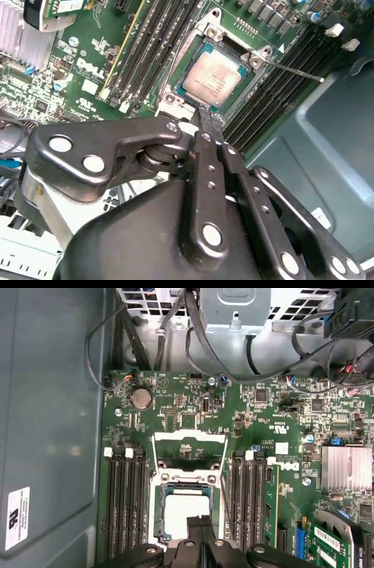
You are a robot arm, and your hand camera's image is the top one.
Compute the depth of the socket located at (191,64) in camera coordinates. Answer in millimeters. Maybe 208 mm.
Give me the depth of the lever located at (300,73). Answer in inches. Maybe 6.3 in.
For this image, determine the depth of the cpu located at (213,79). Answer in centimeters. Estimated at 21.0 cm.
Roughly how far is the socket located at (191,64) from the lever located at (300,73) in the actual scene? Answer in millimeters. My estimate is 91 mm.
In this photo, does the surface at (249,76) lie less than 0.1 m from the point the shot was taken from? No
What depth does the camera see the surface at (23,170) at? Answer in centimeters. Maybe 7.3 cm.
